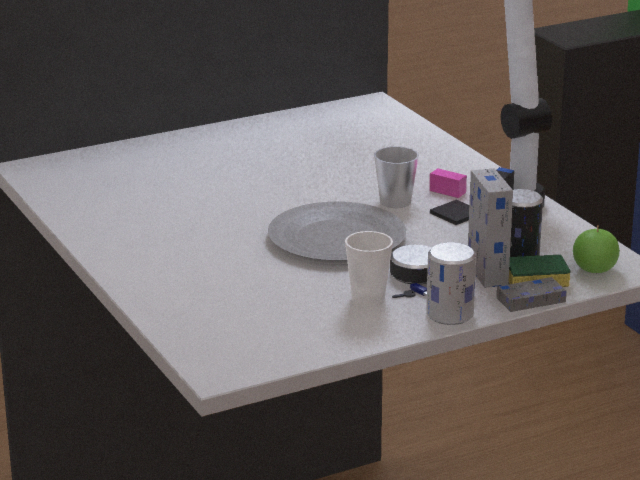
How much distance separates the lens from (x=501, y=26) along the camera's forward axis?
6.87 m

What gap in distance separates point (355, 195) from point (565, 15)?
406.2 cm

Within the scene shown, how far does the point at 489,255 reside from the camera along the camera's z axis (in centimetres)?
276.7

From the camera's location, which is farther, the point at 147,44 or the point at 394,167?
the point at 147,44

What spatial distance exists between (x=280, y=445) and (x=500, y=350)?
0.86m

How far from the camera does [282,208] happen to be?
10.084 ft

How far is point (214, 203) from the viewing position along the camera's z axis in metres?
3.09

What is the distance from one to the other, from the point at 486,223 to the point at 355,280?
22.9 cm

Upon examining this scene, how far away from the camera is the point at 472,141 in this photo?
227.24 inches

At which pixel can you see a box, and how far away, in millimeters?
[448,183], 3112 millimeters

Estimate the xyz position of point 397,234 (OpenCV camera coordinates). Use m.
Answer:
(0.132, -0.009, 2.943)

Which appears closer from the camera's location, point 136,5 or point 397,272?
point 397,272

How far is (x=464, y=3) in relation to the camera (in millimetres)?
7137

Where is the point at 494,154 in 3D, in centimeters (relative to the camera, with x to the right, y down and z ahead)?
(57.3, -28.1, 567.0)

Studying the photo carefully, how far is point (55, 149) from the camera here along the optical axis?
3.31 meters

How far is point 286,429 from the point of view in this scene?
3836mm

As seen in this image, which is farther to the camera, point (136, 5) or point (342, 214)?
point (136, 5)

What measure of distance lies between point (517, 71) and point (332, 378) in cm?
71.3
